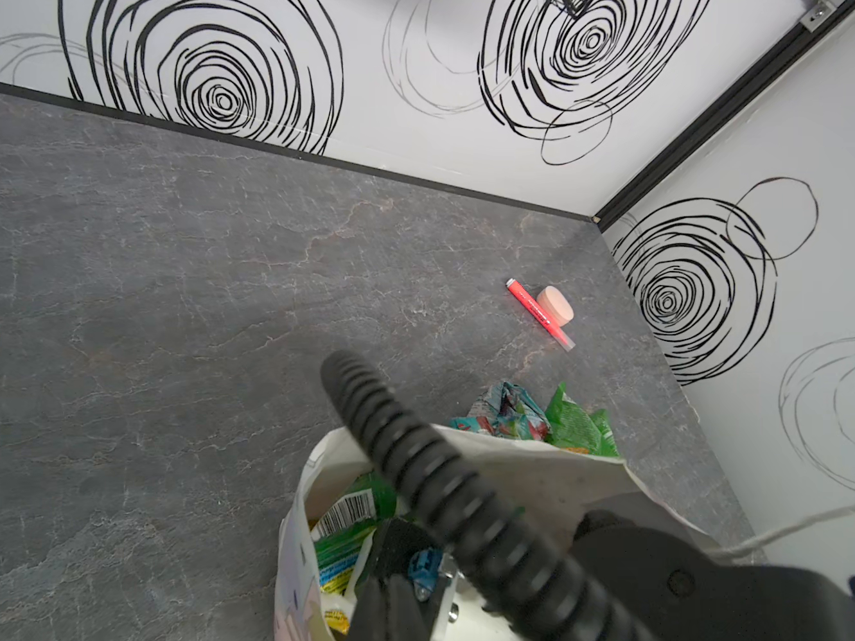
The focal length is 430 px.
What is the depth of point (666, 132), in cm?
76.4
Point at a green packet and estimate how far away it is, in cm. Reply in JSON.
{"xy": [581, 431], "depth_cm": 49.2}
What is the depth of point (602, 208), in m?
0.901
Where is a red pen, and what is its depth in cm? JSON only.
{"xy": [521, 295], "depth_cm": 64.7}
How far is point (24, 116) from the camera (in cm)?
43.9
